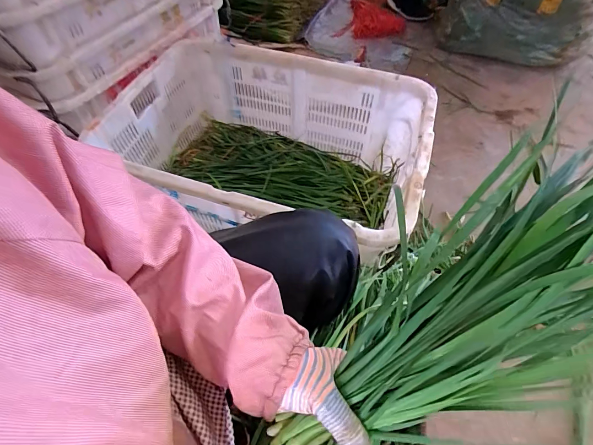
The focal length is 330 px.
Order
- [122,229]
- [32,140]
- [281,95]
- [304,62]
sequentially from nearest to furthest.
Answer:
1. [32,140]
2. [122,229]
3. [304,62]
4. [281,95]

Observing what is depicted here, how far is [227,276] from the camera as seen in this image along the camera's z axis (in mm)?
330

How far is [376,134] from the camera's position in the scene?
92.0 cm

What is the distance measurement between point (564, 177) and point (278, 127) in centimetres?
79.2

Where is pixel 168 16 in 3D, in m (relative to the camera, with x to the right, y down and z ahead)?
(-0.336, -0.541, 0.857)

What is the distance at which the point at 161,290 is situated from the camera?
1.020ft

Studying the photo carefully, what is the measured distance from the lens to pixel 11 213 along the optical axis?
0.168m

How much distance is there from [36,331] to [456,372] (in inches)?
11.59

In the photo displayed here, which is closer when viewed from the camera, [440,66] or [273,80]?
[273,80]

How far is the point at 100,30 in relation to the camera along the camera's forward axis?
74.0 cm

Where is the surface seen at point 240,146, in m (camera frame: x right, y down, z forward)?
(-0.162, -0.221, 0.945)

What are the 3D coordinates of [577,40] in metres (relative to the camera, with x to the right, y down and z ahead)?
(1.177, -0.762, 1.363)

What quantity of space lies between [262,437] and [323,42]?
5.271ft

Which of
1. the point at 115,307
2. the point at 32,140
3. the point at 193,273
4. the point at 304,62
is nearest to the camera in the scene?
the point at 32,140

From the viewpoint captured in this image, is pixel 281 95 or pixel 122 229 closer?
pixel 122 229

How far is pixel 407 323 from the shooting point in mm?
281

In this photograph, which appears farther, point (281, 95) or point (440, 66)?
point (440, 66)

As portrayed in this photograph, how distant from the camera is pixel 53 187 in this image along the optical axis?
209mm

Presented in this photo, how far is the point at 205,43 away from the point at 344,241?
707mm

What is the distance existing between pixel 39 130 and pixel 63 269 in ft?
0.279

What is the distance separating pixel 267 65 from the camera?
847 millimetres

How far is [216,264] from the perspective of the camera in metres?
0.331

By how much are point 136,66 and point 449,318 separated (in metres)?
0.918
